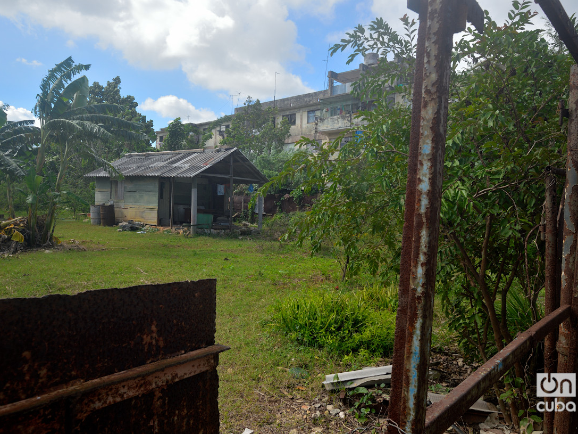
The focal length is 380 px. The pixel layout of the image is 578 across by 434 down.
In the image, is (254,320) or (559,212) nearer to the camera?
(559,212)

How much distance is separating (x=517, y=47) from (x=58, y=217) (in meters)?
22.2

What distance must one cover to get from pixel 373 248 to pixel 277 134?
878 inches

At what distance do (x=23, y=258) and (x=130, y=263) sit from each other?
2.76 m

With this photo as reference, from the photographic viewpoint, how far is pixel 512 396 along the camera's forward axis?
2661 millimetres

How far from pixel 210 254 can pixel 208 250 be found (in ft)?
2.61

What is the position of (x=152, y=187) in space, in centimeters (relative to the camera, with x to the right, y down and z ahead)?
(-596, -130, 1662)

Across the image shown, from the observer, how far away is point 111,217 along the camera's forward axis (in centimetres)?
1764

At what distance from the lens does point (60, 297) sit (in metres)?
0.96

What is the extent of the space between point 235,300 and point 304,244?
6.05 m

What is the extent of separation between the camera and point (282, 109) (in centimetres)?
2736

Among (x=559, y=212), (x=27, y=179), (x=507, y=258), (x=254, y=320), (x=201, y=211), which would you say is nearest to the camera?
(x=559, y=212)

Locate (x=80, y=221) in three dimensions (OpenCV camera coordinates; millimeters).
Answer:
(-10398, 238, 19033)

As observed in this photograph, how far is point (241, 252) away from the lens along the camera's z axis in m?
11.4

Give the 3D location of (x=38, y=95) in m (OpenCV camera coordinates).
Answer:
(-7.39, -3.59, 11.26)

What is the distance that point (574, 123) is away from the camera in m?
2.28

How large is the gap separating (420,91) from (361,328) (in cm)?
382

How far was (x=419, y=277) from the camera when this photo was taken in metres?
1.06

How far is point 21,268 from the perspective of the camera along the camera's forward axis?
804 cm

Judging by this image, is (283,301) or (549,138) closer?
(549,138)

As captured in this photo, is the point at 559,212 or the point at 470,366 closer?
the point at 559,212

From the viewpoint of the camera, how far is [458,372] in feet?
13.0

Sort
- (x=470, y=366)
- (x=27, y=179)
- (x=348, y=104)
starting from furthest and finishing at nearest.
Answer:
1. (x=348, y=104)
2. (x=27, y=179)
3. (x=470, y=366)
